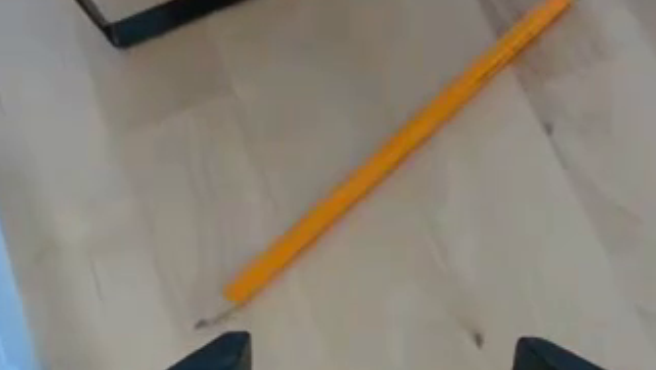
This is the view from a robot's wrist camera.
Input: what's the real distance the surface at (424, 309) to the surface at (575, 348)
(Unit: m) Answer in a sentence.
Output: I'd say 0.049 m.
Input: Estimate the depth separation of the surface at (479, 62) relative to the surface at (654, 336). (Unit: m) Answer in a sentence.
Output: It's 0.031 m deeper.
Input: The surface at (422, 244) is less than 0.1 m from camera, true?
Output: No.
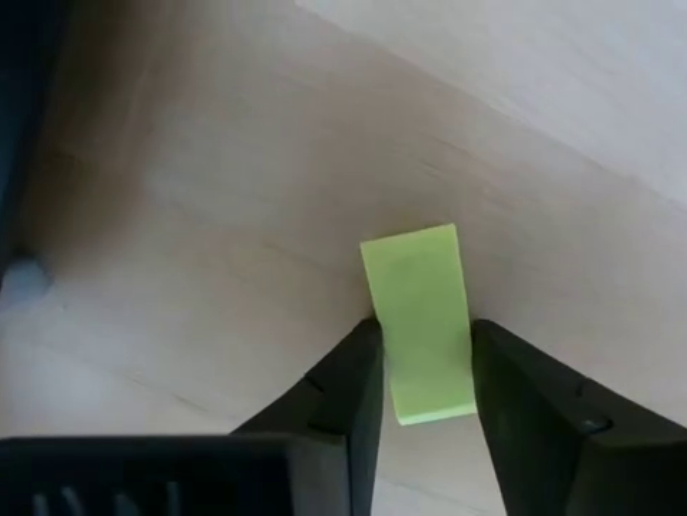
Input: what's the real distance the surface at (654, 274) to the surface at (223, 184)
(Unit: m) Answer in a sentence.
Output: I'd say 0.100 m.
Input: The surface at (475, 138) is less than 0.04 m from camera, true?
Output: No.
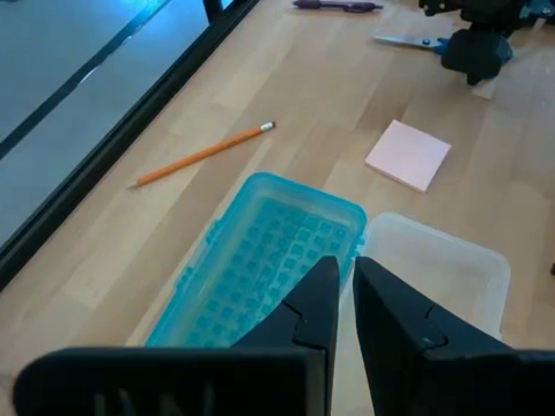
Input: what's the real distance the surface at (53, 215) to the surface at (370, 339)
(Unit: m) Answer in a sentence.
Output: I'd say 0.434 m.
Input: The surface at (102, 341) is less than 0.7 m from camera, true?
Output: Yes.
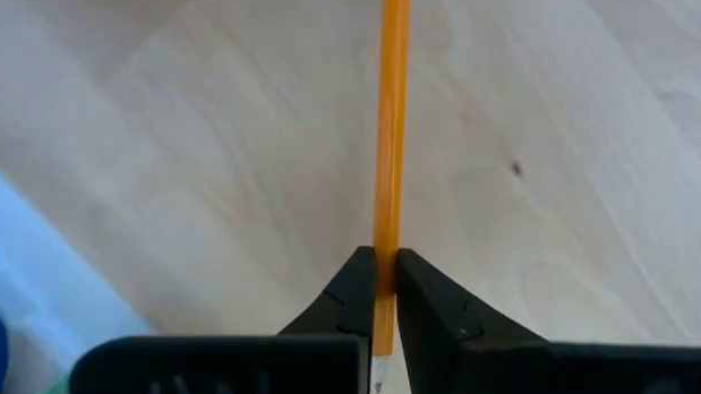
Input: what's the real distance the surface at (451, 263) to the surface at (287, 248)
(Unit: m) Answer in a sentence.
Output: I'd say 0.059 m.
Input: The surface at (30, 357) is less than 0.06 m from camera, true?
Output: No.
